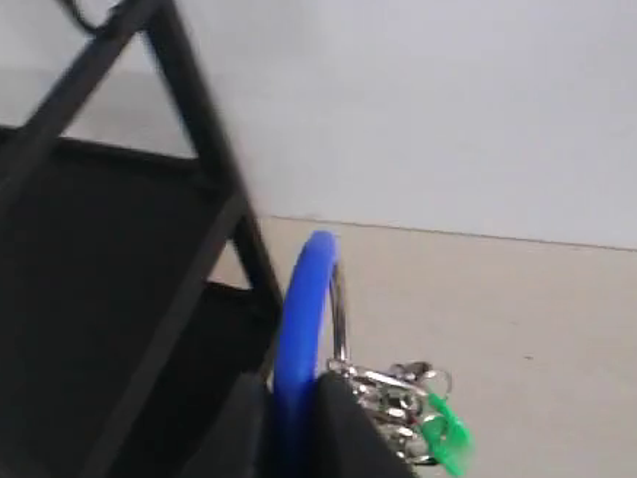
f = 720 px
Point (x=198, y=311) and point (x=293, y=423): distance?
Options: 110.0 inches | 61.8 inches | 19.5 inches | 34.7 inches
19.5 inches
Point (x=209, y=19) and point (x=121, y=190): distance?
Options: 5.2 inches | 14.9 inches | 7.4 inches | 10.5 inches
5.2 inches
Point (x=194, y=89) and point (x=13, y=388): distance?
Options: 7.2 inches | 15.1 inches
7.2 inches
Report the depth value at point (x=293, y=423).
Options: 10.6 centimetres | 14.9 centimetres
10.6 centimetres
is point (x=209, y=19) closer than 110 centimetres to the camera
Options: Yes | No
Yes
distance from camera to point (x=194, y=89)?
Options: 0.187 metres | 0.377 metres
0.377 metres
